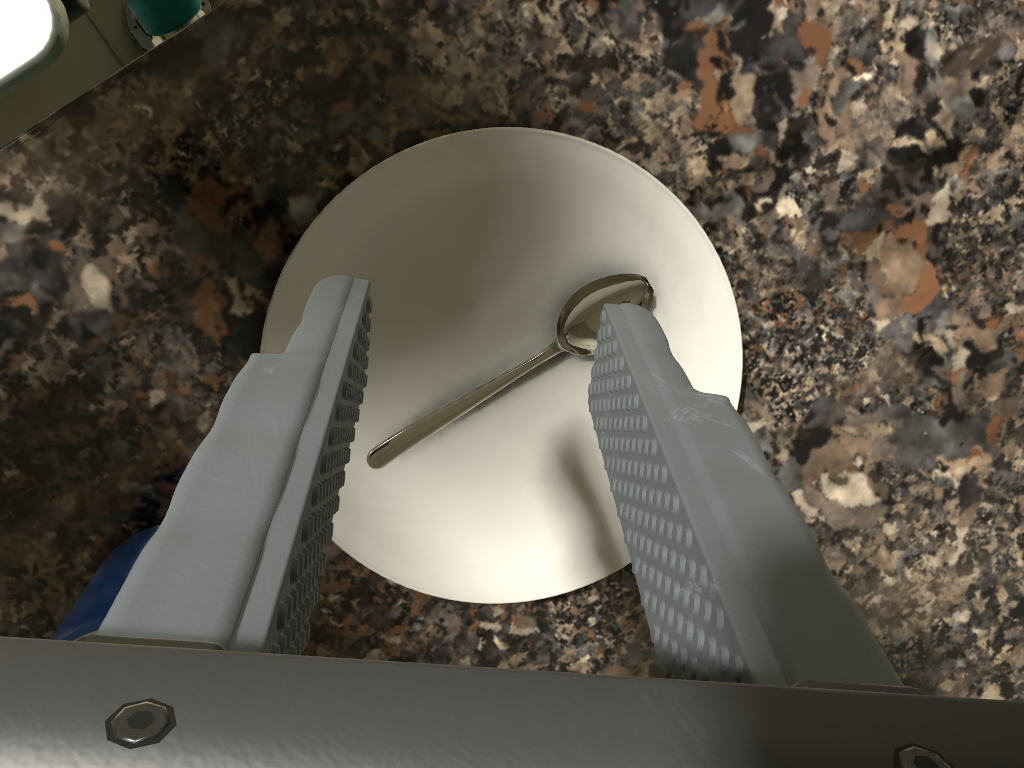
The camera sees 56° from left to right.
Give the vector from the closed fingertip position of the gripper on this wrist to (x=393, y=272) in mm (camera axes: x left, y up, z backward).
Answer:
(42, 36, -182)

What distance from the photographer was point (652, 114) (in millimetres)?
401

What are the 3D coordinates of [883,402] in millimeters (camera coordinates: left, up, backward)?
(-172, -9, -448)

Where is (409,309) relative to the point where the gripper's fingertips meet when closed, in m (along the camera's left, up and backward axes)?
(0.036, 0.022, -0.188)

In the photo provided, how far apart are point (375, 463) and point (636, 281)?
0.436 ft

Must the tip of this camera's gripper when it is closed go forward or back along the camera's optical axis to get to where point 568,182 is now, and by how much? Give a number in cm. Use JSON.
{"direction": "forward", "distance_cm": 18.1}

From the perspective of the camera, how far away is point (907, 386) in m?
0.448

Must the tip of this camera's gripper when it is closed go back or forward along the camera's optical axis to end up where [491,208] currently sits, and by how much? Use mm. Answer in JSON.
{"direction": "forward", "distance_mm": 182}

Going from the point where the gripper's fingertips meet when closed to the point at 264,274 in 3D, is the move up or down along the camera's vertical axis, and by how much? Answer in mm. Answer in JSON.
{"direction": "up", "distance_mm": 35}

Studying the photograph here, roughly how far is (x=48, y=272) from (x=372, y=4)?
0.163 meters

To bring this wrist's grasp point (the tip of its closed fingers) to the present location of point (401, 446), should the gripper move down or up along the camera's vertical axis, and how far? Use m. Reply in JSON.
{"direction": "down", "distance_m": 0.035}

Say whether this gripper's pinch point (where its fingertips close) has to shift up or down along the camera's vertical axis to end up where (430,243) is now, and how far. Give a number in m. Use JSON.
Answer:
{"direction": "up", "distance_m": 0.048}

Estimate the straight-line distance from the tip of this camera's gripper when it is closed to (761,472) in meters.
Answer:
0.083

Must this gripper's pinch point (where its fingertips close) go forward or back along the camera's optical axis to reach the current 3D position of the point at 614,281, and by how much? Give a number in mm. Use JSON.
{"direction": "forward", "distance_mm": 193}

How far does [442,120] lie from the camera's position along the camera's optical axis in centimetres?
38.8

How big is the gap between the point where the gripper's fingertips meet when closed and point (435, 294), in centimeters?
19.2

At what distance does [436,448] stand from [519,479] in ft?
0.129

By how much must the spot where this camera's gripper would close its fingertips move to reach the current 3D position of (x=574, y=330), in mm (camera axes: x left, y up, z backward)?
(-32, 14, -197)

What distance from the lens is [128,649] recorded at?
76 mm

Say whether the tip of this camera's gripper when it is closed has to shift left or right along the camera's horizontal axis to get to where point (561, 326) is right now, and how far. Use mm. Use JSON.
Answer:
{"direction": "right", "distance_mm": 27}
